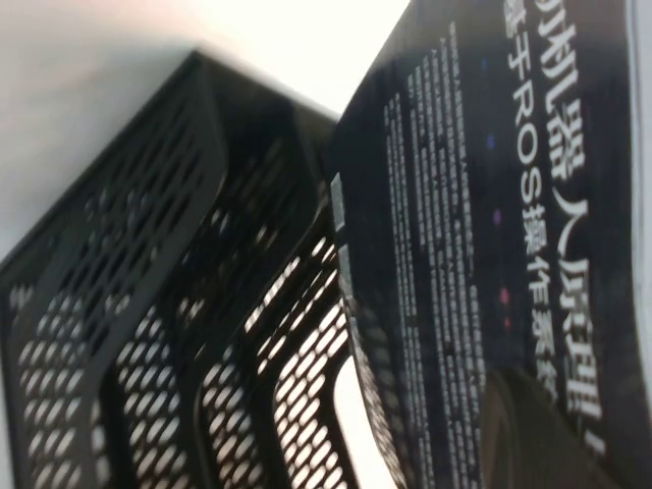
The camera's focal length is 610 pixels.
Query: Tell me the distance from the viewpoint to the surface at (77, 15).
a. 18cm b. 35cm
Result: b
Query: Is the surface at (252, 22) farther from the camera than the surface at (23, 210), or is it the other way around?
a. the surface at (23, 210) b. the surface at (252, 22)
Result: a
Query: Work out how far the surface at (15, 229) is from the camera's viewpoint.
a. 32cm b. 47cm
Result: b
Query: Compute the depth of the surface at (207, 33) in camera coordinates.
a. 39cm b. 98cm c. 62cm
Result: a
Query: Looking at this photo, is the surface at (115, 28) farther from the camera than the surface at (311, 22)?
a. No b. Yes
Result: a
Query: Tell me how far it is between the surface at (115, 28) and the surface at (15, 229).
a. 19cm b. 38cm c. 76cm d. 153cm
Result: a
